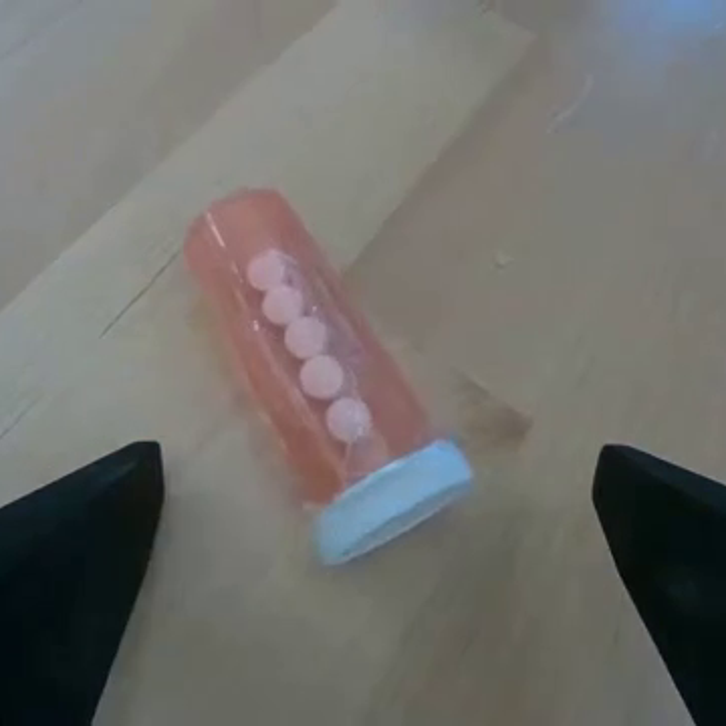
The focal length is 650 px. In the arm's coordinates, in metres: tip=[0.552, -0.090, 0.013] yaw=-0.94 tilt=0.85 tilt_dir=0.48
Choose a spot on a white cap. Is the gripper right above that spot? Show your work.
White cap: at (388, 503)
Going straight down, the gripper lands at: (378, 483)
Error right in the image: about 0.000 m
Error up in the image: about -0.005 m
Image right, in the arm's axes = (cos(yaw), sin(yaw)) = (cos(-0.94), sin(-0.94)) = (0.590, -0.808)
Image up, in the arm's axes = (-sin(yaw), cos(yaw)) = (0.808, 0.590)
Move = error right * image right + error up * image up = 0.000 * (0.590, -0.808) + (-0.005) * (0.808, 0.590) = (-0.004, -0.003) m
Target = tip + move = (0.552, -0.090) + (-0.004, -0.003) = (0.548, -0.093) m
Distance to move = sqrt((-0.004)^2 + (-0.003)^2) = 0.005 m
Lined up (within 0.02 m)? 0.005 < 0.02, so yes
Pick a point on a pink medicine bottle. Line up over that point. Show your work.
Pink medicine bottle: at (313, 394)
Going straight down, the gripper lands at: (378, 483)
Error right in the image: about -0.010 m
Error up in the image: about 0.016 m
Image right, in the arm's axes = (cos(yaw), sin(yaw)) = (cos(-0.94), sin(-0.94)) = (0.590, -0.808)
Image up, in the arm's axes = (-sin(yaw), cos(yaw)) = (0.808, 0.590)
Move = error right * image right + error up * image up = -0.010 * (0.590, -0.808) + 0.016 * (0.808, 0.590) = (0.007, 0.018) m
Target = tip + move = (0.552, -0.090) + (0.007, 0.018) = (0.559, -0.072) m
Distance to move = sqrt(0.007^2 + 0.018^2) = 0.019 m
Lined up before moving (within 0.02 m)? 0.019 < 0.02, so yes
